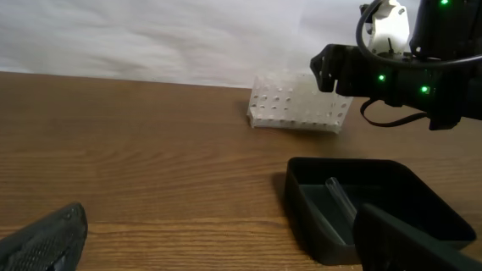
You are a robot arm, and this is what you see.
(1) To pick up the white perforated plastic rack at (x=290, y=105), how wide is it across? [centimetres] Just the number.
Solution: 10.2
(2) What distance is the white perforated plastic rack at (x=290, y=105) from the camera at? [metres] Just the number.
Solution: 0.490
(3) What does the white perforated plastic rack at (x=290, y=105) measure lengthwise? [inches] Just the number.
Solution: 7.2
